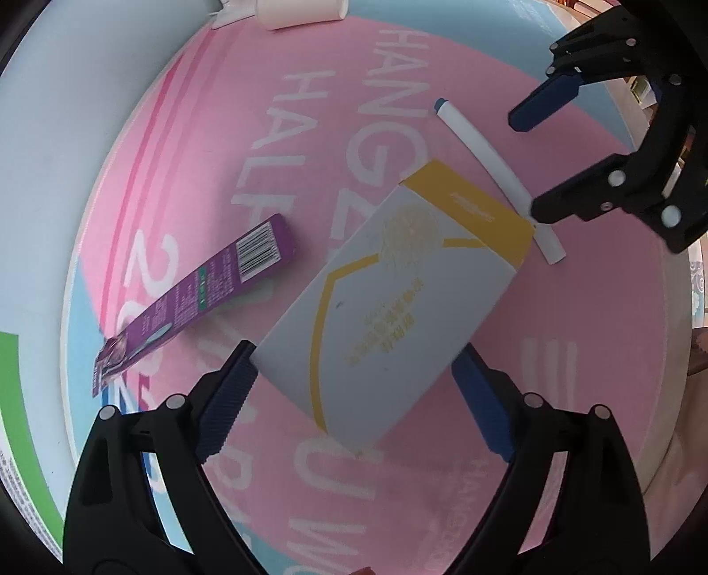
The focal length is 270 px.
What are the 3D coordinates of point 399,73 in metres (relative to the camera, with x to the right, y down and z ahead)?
(0.034, -0.156, 0.164)

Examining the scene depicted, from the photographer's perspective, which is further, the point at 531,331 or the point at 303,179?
the point at 303,179

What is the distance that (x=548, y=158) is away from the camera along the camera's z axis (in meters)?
0.132

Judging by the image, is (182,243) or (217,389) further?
(182,243)

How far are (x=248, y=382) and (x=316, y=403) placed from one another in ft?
0.098

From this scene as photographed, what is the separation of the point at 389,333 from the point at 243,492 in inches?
5.63

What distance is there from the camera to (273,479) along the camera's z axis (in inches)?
4.71

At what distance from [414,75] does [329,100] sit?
68 mm

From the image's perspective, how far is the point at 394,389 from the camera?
90mm

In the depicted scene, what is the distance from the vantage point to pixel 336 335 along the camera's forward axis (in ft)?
0.316

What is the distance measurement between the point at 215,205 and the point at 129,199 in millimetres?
129

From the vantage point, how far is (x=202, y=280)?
14.5 cm

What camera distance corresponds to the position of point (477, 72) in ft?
0.507

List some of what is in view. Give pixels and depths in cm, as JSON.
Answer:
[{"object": "purple pack", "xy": [195, 305], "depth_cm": 13.5}, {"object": "box", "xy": [398, 305], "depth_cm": 9.5}, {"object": "pink mat", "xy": [310, 133], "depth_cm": 16.2}]

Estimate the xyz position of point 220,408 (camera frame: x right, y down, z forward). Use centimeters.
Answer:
(-4.5, 4.4, 7.5)

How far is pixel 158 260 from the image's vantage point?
0.163 m

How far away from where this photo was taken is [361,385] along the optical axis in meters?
0.091

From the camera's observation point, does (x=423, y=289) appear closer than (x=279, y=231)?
Yes
